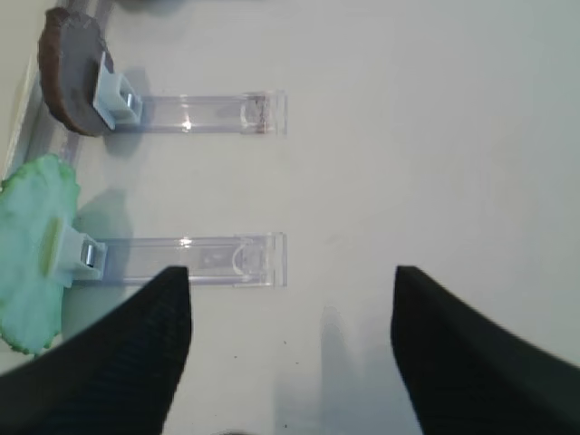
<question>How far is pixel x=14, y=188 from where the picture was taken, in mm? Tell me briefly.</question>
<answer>Roughly 237 millimetres.</answer>
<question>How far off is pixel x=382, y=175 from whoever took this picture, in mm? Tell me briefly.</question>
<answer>347 millimetres.</answer>
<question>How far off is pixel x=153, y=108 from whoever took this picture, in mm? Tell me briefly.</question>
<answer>Close to 372 millimetres.</answer>
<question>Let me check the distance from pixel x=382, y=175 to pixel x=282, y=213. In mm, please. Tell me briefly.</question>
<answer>About 85 millimetres.</answer>
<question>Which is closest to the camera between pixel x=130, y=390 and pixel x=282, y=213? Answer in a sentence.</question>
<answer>That's pixel x=130, y=390.</answer>
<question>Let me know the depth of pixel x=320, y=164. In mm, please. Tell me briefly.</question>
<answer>351 millimetres.</answer>
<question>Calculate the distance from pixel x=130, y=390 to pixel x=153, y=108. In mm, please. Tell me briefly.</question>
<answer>Close to 324 millimetres.</answer>
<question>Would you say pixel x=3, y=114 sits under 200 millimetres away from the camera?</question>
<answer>no</answer>
